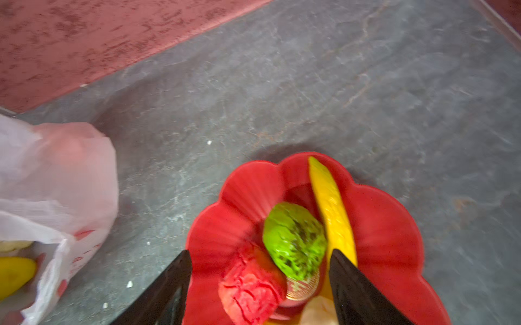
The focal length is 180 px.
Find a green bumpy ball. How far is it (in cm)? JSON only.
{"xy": [294, 238], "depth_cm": 17.1}
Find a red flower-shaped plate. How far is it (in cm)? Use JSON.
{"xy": [261, 184], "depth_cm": 24.4}
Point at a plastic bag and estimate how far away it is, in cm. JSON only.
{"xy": [58, 176], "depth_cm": 23.4}
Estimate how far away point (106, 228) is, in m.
0.275
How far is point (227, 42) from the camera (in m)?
0.401
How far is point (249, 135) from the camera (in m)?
0.310
